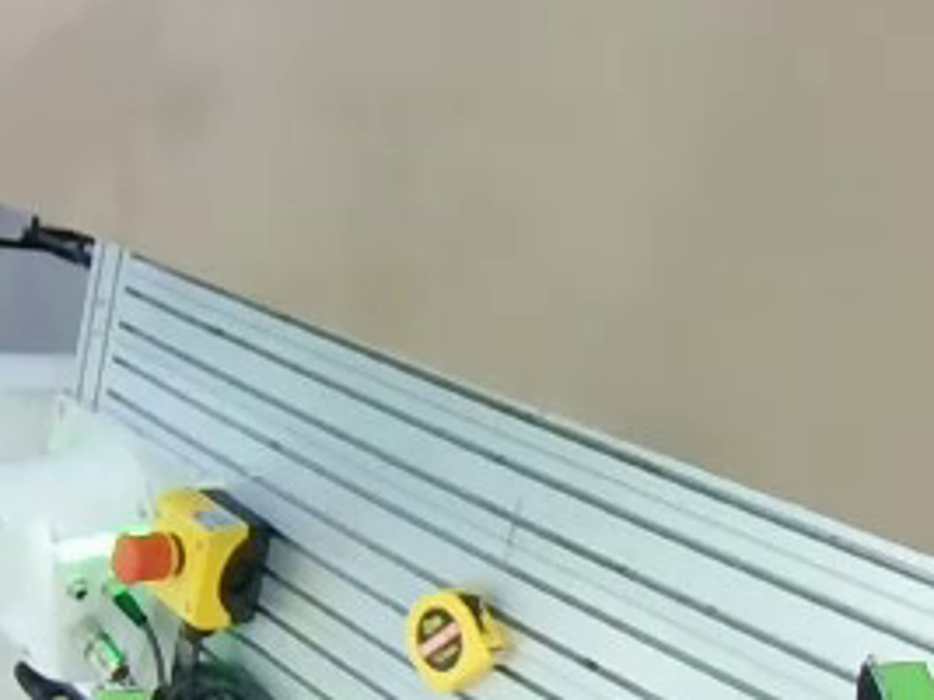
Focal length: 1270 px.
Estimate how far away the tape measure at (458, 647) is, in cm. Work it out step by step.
Actual size ≈ 6.1 cm
Edges: (422, 598), (480, 677)
Apparent size = √((480 - 422)² + (677 - 598)²) = 98 px
Depth = focal length · actual size / apparent size = 1270 · 6.1 / 98 = 79.1 cm
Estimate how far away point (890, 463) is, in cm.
44.5
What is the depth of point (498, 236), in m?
0.575
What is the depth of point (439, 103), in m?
0.601
